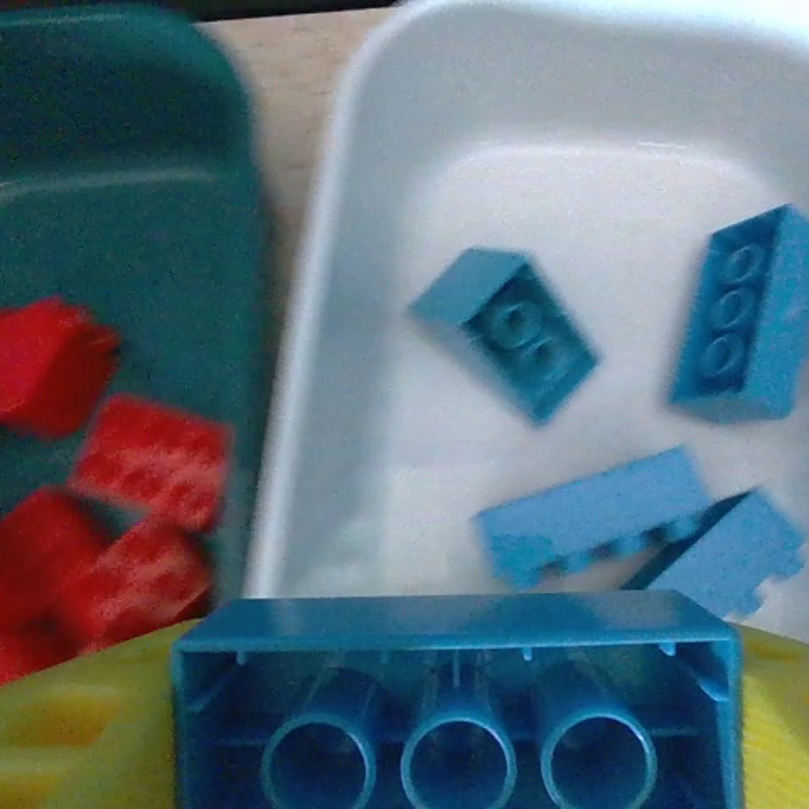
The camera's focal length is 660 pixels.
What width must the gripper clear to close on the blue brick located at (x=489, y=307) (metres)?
Roughly 0.034 m
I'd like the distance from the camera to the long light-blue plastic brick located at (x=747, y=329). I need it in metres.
Roughly 0.200 m
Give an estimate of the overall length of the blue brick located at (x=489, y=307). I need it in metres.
Roughly 0.058 m
